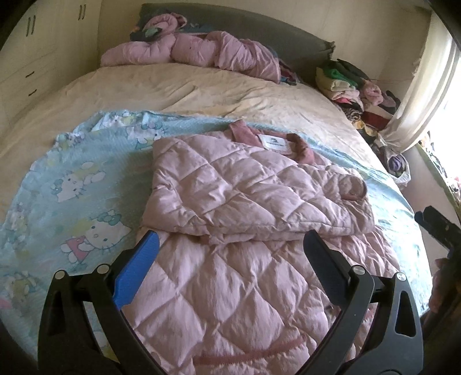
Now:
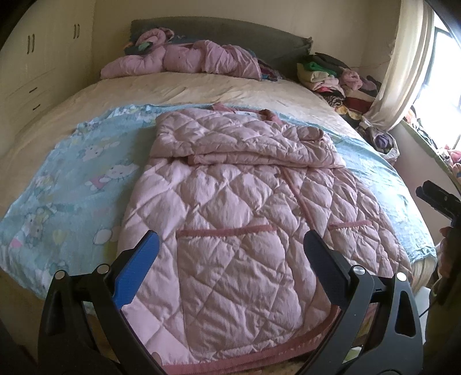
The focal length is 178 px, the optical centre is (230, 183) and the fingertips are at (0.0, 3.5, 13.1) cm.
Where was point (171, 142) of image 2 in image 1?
[175, 212]
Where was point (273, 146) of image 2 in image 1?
[318, 223]
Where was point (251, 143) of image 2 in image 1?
[293, 223]
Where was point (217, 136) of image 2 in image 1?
[247, 209]
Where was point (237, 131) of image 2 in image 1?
[274, 196]
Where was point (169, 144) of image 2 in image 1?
[172, 215]
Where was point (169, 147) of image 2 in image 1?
[172, 221]
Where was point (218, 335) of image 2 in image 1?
out of view
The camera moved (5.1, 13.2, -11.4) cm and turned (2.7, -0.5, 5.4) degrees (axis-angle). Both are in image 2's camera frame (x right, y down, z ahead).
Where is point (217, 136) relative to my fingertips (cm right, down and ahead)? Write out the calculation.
Same point in image 1: (247, 209)
Lens distortion: small
Without the rotation = (247, 209) rotated by (-2.7, 0.5, -5.4) degrees = (251, 216)
Disparity in y = 216 - 136 = 80 px
Pixels from centre = 216 - 183 = 33 px
Depth = (focal length × move down - pixels from centre × move ahead) / disparity = (178 × 13.2 - 33 × (-11.4)) / 80 = (2349.6 - (-376.2)) / 80 = 2725.8 / 80 = 34.1 cm
Right of the camera ≈ -2.5 cm
Down from the camera ≈ -9.4 cm
Offset = (right, down, depth) - fingertips = (-2.5, -9.4, 34.1) - (0.0, 3.5, 13.1) = (-2.5, -12.9, 21.0) cm
Between the fingers? no
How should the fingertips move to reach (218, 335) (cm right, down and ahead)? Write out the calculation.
Same point in image 1: out of view, so can't triangulate
Depth by eye ≈ 14.0 cm
Right of the camera ≈ -1.3 cm
Down from the camera ≈ 16.4 cm
Offset = (right, down, depth) - fingertips = (-1.3, 16.4, 14.0) - (0.0, 3.5, 13.1) = (-1.3, 12.9, 0.9) cm
Between the fingers? no
